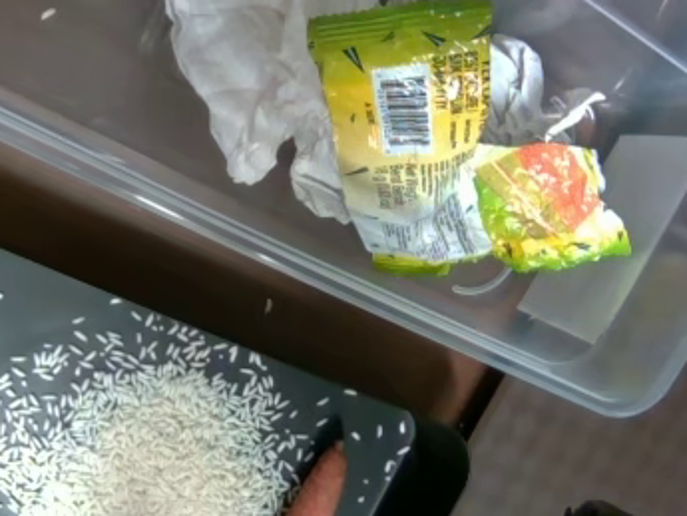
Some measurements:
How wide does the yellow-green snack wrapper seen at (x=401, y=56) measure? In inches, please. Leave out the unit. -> 2.0
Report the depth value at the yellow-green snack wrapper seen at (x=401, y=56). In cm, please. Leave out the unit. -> 20.3
